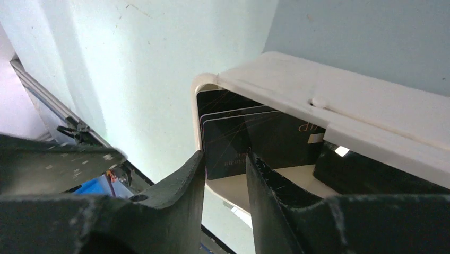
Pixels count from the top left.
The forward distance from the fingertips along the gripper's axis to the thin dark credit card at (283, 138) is 0.7 centimetres.
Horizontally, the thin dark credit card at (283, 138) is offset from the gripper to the right.
